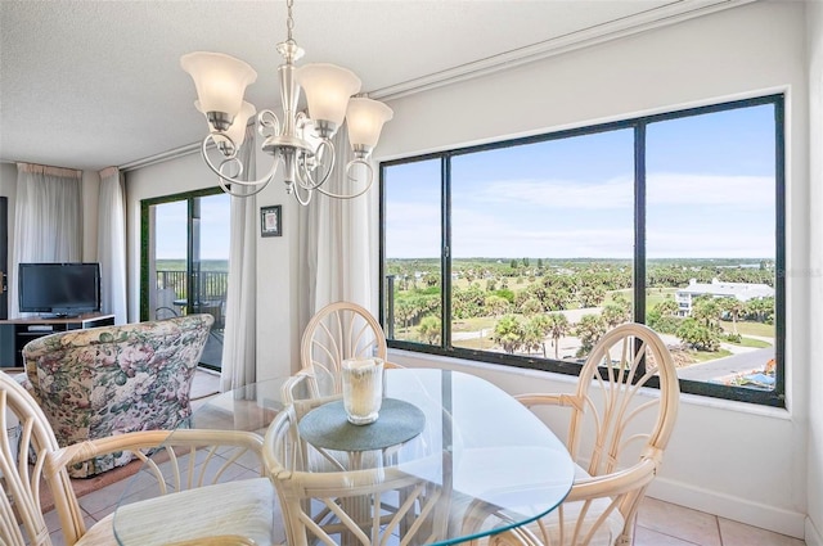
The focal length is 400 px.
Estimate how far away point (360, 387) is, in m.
1.30
